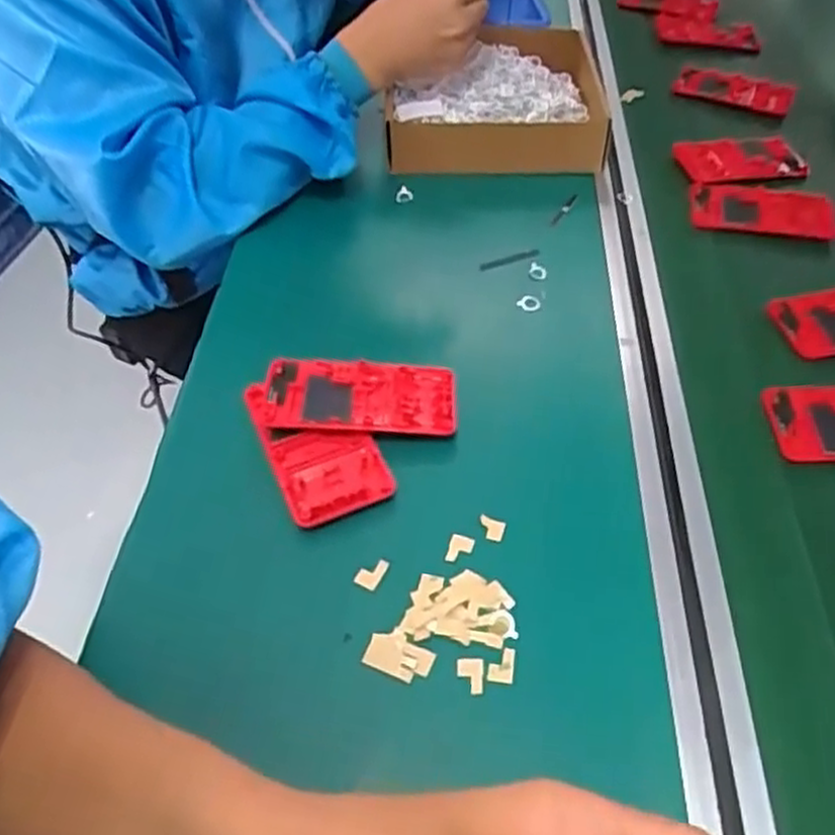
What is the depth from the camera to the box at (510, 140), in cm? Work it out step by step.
Opposite edges: (385, 102), (606, 100)
True size parallel to the image plane ≈ 21.5 cm
Size in the image = √((606 − 385)² + (102 − 100)²) = 221 px
Focal length ≈ 780 px
Depth = focal length × true size / size in the image = 780 × 21.5 / 221 = 75.9 cm
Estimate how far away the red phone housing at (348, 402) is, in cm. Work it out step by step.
Opposite edges: (264, 392), (455, 401)
True size parallel to the image plane ≈ 12.4 cm
Size in the image = √((455 − 264)² + (401 − 392)²) = 191 px
Depth = focal length × true size / size in the image = 780 × 12.4 / 191 = 50.6 cm
